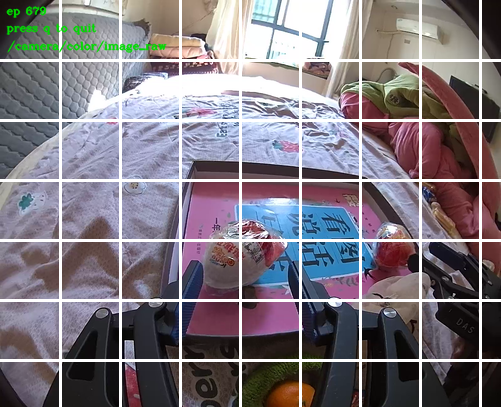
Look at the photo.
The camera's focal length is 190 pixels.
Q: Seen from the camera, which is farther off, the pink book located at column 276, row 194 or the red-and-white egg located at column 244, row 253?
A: In terms of distance to the camera, between the pink book located at column 276, row 194 and the red-and-white egg located at column 244, row 253 the larger belongs to the pink book.
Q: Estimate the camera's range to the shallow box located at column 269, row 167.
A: The depth of the shallow box located at column 269, row 167 is 28 centimetres.
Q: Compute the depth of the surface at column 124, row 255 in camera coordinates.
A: Along the camera's viewing axis, the surface at column 124, row 255 is 17 centimetres out.
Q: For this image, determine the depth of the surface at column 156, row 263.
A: The surface at column 156, row 263 appears at a camera distance of 17 centimetres.
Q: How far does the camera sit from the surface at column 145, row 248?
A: From the lens, the surface at column 145, row 248 is about 18 centimetres away.
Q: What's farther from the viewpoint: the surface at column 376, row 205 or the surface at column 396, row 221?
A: Ranking the surface at column 376, row 205 and the surface at column 396, row 221 by depth, the farther comes out as the surface at column 376, row 205.
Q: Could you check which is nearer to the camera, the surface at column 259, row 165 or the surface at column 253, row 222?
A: In the depth comparison of the surface at column 259, row 165 and the surface at column 253, row 222, the closer one is the surface at column 253, row 222.
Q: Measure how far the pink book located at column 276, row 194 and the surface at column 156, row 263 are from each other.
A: The vector from the pink book located at column 276, row 194 to the surface at column 156, row 263 has a length of 18 centimetres.
